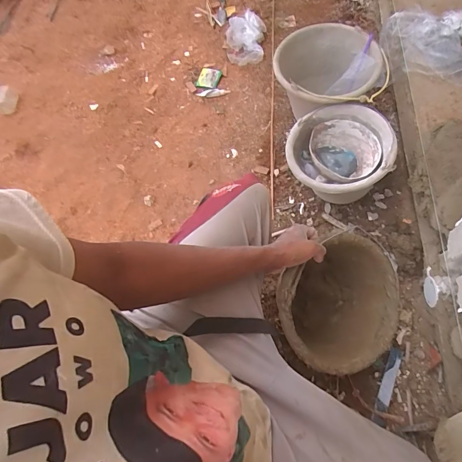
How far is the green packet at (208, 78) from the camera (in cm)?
119.0
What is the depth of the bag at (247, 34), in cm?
120.4
